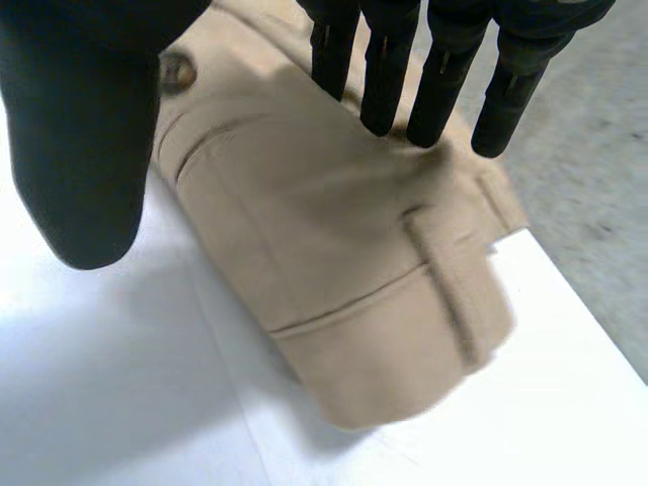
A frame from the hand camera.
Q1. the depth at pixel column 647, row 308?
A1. 49.5cm.

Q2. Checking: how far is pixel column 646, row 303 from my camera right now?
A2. 49.4cm.

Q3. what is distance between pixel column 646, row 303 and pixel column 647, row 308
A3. 0.7cm.

